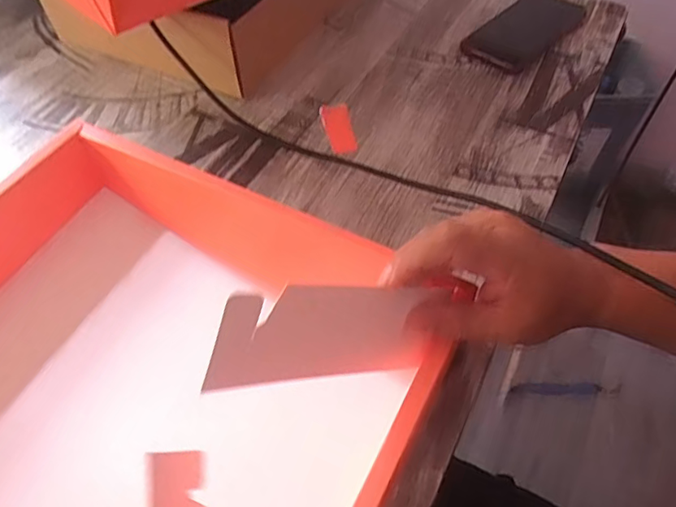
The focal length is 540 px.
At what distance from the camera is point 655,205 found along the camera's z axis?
136.3cm

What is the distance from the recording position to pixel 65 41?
2.079 feet

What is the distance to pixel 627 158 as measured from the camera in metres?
1.34

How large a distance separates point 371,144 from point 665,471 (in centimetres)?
88.7

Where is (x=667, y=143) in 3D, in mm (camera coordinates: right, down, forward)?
(784, -262, 1273)

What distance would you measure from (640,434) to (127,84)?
105.0 cm

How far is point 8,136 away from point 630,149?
1305mm

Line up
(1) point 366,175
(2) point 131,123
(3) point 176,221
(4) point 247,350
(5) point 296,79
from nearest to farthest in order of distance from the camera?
(4) point 247,350, (3) point 176,221, (1) point 366,175, (2) point 131,123, (5) point 296,79

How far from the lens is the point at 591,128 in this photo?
1252 millimetres

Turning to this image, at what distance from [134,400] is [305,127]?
0.976ft

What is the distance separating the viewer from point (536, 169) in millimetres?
505

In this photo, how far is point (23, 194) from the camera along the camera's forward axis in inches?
17.77

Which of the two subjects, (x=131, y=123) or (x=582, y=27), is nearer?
(x=131, y=123)

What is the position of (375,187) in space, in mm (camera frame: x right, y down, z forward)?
(34, -60, 490)

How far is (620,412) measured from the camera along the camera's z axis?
1.04m

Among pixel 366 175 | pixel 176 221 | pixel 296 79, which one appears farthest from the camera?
pixel 296 79

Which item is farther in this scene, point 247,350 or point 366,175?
point 366,175

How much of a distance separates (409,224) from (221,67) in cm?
25.4

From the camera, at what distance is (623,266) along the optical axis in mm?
320

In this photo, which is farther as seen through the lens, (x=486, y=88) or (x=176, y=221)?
(x=486, y=88)

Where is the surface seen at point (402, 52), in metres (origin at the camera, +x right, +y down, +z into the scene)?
(0.075, -0.232, 0.625)

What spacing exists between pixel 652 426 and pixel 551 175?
0.76 metres

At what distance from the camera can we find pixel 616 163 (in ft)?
4.45
